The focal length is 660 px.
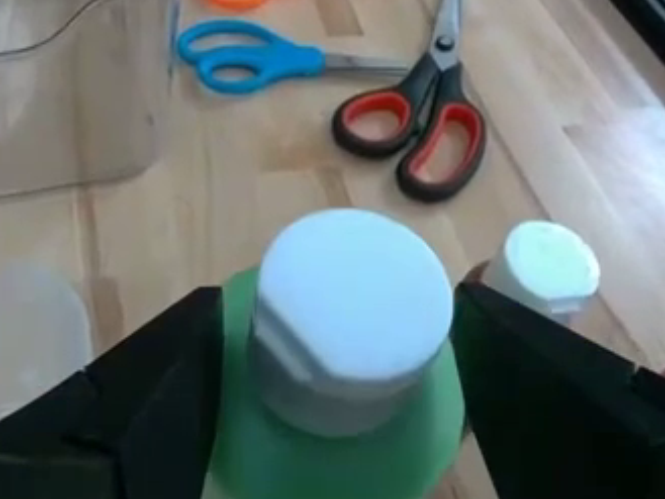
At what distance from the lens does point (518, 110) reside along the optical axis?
14.46 inches

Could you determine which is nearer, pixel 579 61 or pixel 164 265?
pixel 164 265

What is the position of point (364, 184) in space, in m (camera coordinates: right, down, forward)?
(0.015, -0.031, 0.317)

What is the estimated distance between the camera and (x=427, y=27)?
15.70 inches

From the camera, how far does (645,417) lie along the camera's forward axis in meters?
0.07

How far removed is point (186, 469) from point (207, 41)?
314 millimetres

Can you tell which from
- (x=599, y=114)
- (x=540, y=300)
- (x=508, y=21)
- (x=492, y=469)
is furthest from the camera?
(x=508, y=21)

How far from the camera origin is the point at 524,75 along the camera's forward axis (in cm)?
38.6

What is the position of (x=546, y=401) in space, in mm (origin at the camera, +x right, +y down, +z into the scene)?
(25, 18, 81)

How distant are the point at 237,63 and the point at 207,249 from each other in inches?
4.68

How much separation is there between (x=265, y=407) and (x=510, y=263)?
0.10m

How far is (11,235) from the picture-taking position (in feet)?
0.88

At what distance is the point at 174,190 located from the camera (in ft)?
0.97

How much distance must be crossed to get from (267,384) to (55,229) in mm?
211

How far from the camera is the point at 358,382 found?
0.09 meters

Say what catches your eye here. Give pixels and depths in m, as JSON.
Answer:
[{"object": "green paint bottle", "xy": [342, 445], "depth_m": 0.101}]

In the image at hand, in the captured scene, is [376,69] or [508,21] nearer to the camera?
[376,69]

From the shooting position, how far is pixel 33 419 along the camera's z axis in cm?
6.3
